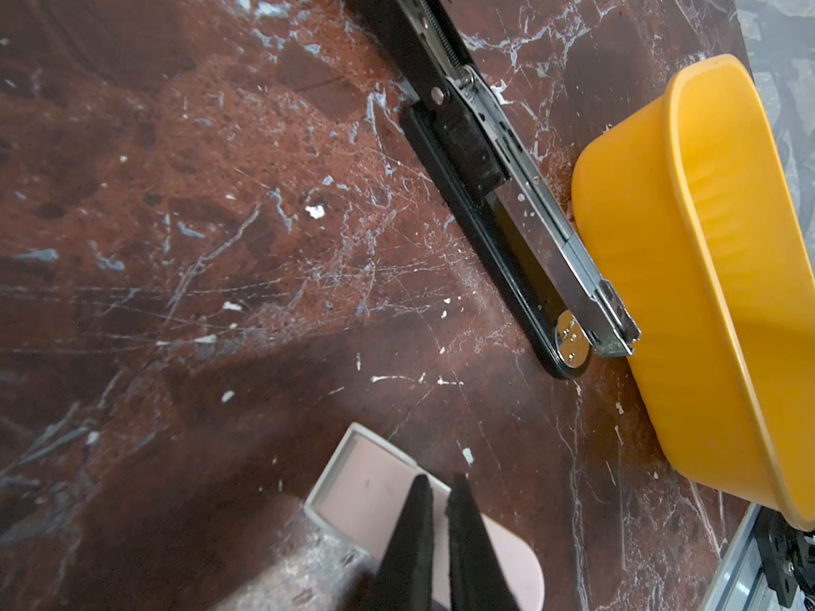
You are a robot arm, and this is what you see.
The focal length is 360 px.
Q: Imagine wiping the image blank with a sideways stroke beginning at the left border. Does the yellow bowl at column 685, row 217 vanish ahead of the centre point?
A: no
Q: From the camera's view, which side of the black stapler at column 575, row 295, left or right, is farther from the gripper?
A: right
